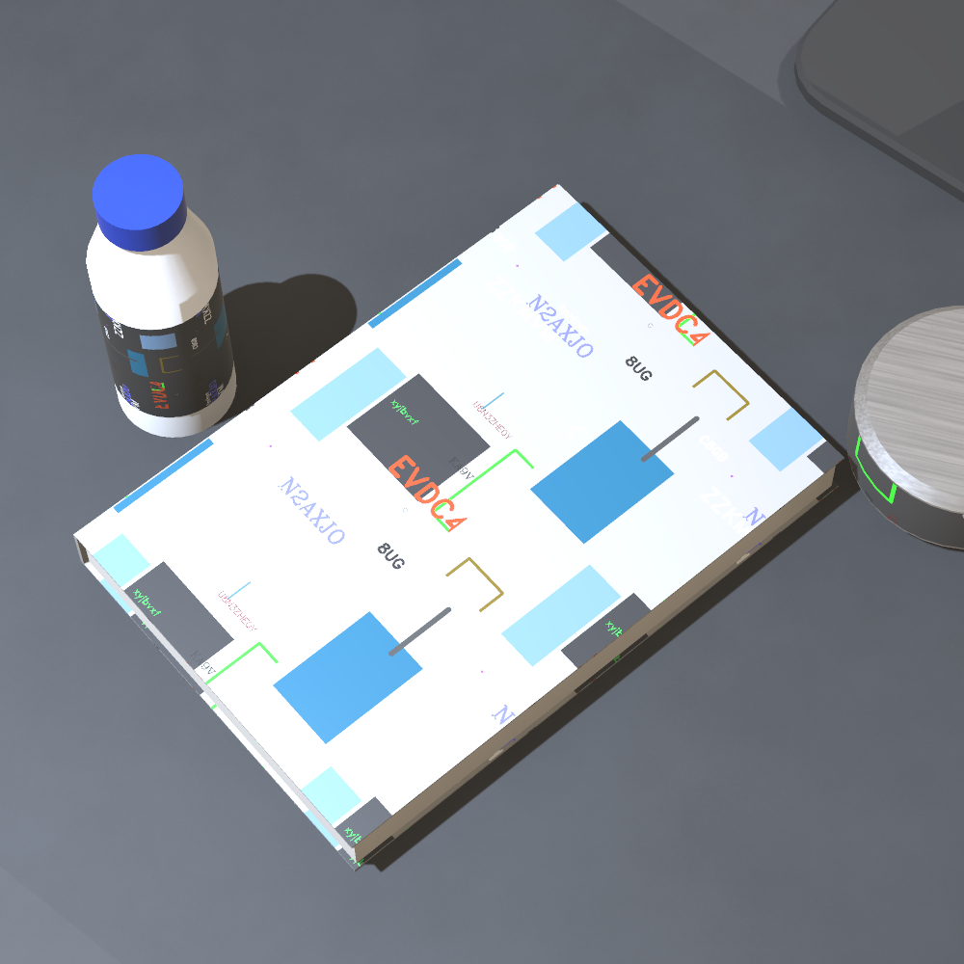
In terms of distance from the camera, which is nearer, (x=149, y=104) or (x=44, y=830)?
(x=44, y=830)

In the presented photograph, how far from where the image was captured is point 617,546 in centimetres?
101.7

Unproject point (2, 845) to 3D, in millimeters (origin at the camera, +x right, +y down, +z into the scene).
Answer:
(-163, 123, 990)

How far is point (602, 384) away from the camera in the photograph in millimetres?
1047

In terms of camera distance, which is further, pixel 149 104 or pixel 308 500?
pixel 149 104

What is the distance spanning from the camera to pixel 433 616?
100.4cm

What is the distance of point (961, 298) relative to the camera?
1.089 meters

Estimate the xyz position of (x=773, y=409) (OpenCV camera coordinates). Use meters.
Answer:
(0.104, -0.026, 1.042)

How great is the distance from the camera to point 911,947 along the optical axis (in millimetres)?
970

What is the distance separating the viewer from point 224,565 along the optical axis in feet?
3.328

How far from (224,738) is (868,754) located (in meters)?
0.222

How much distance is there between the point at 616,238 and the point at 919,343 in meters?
0.130

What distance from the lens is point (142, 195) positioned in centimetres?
96.1

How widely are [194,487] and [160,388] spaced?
3.7 centimetres

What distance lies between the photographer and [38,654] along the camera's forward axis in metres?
1.023

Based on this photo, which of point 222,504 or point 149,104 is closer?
point 222,504

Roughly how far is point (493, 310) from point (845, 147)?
0.532ft

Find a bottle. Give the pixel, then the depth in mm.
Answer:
(159, 300), 984 mm
